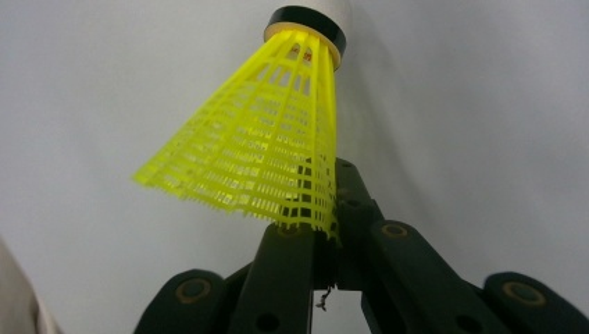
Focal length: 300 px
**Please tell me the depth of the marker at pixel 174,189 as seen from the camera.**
not in frame

